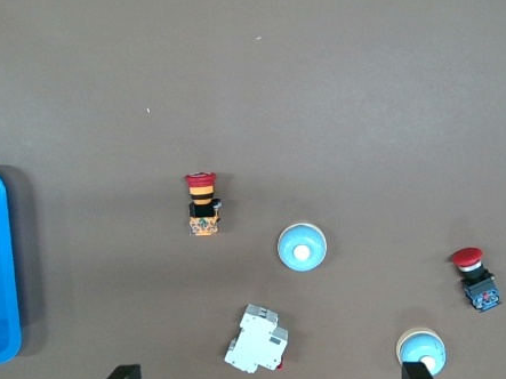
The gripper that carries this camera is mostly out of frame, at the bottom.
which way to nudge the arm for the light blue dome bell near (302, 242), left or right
Right.
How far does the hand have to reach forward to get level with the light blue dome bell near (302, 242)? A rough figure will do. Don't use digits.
Fifteen inches.
